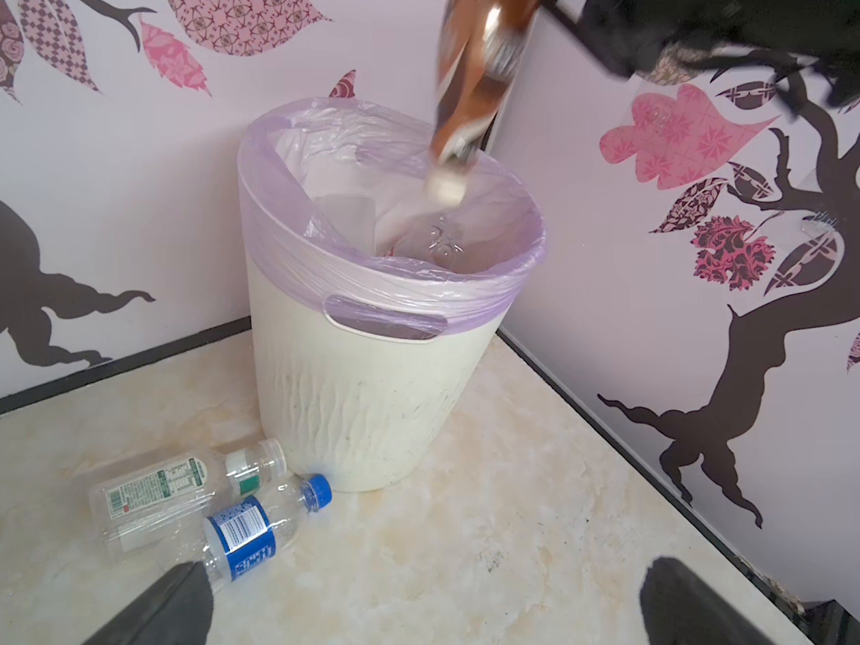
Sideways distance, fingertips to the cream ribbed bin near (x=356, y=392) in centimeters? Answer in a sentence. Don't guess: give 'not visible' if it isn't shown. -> For the fingers to line up with the cream ribbed bin near (x=356, y=392), the hand should shift 5.1 centimeters to the left.
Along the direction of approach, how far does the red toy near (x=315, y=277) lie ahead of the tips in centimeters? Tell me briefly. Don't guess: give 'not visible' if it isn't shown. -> not visible
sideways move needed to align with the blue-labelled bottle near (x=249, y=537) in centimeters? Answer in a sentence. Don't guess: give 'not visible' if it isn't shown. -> Relative to the jaws, the side-to-side position of the blue-labelled bottle near (x=249, y=537) is 14.8 centimeters to the left.
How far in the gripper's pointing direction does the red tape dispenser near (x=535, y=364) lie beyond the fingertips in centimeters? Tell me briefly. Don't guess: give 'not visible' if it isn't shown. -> not visible
